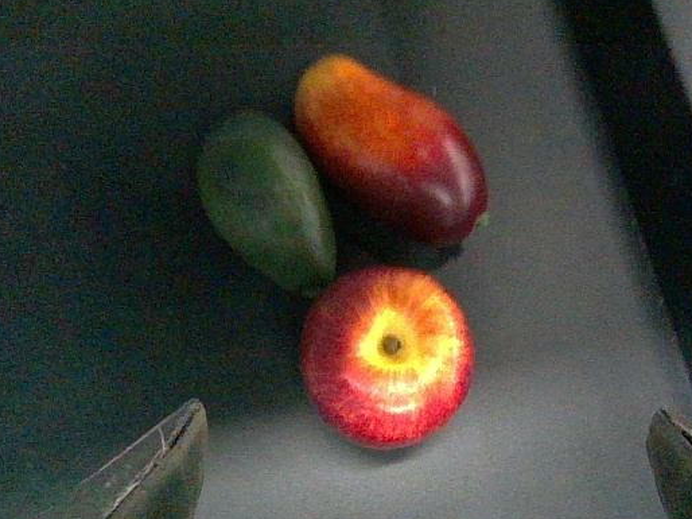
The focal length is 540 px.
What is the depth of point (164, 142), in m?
0.302
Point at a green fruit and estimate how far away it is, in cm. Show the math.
Location: (261, 194)
Opposite edges: (223, 235), (316, 179)
Span in pixels = sqrt((316 - 223)^2 + (235 - 179)^2) = 109 px
Physical span: about 5.3 cm
Depth = focal length * physical span / span in pixels = 540 * 5.3 / 109 = 26.3 cm
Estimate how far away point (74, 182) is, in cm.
29.2
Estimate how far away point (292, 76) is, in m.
0.319
